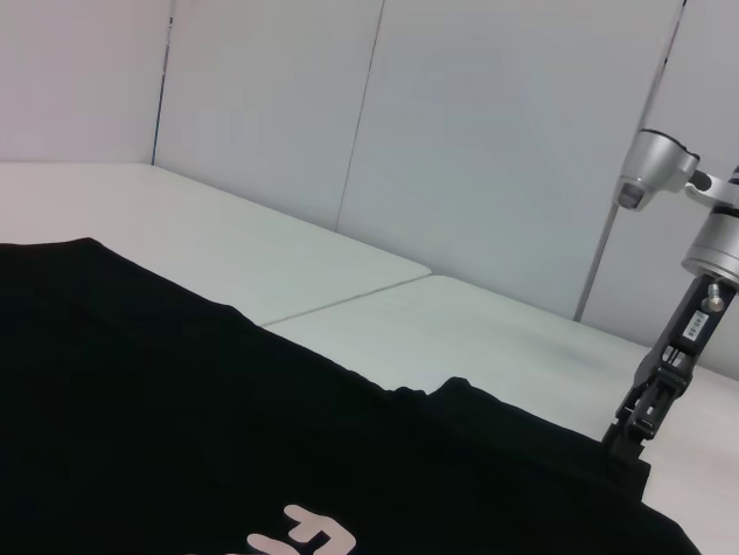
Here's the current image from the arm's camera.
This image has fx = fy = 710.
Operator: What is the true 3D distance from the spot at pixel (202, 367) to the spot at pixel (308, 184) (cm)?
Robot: It comes to 59.2 centimetres.
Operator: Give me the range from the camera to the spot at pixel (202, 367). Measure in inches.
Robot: The depth is 21.6 inches.
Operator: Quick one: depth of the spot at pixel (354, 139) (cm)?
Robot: Maybe 105.0 centimetres.
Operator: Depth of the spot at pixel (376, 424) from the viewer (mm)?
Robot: That's 523 millimetres.
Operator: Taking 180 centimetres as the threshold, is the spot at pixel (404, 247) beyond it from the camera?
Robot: nope
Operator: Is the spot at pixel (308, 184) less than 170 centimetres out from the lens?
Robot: yep
